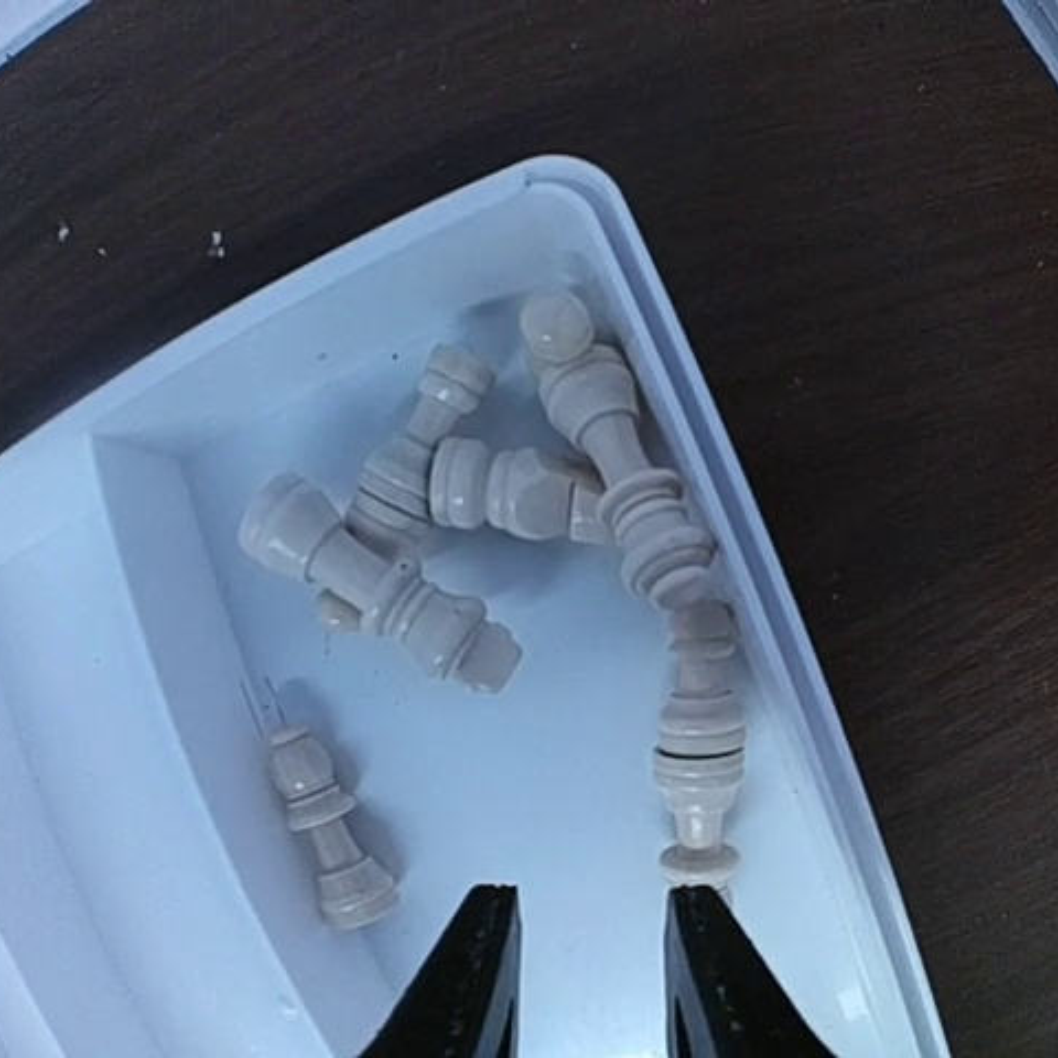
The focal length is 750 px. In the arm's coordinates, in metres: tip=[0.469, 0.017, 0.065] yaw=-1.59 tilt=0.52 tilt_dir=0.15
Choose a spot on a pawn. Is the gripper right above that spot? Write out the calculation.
Pawn: at (355, 882)
Spot straight below the gripper: (614, 821)
Error right in the picture ≈ -0.050 m
Error up in the picture ≈ -0.012 m
Picture right, in the arm's axes = (cos(yaw), sin(yaw)) = (cos(-1.59), sin(-1.59)) = (-0.019, -1.000)
Picture up, in the arm's axes = (-sin(yaw), cos(yaw)) = (1.000, -0.019)
Move = error right × picture right + error up × picture up = -0.050 × (-0.019, -1.000) + (-0.012) × (1.000, -0.019) = (-0.011, 0.050) m
Target = tip + move = (0.469, 0.017) + (-0.011, 0.050) = (0.458, 0.067) m
Distance to move = √((-0.011)² + 0.050²) = 0.051 m
Lined up (within 0.02 m)? 0.051 ≥ 0.02, so no
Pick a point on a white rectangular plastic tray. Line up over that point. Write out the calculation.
White rectangular plastic tray: at (91, 880)
Spot straight below the gripper: (614, 821)
Error right in the picture ≈ -0.134 m
Error up in the picture ≈ -0.030 m
Picture right, in the arm's axes = (cos(yaw), sin(yaw)) = (cos(-1.59), sin(-1.59)) = (-0.019, -1.000)
Picture up, in the arm's axes = (-sin(yaw), cos(yaw)) = (1.000, -0.019)
Move = error right × picture right + error up × picture up = -0.134 × (-0.019, -1.000) + (-0.030) × (1.000, -0.019) = (-0.027, 0.135) m
Target = tip + move = (0.469, 0.017) + (-0.027, 0.135) = (0.442, 0.152) m
Distance to move = √((-0.027)² + 0.135²) = 0.138 m
Lined up before the move (within 0.02 m)? 0.138 ≥ 0.02, so no
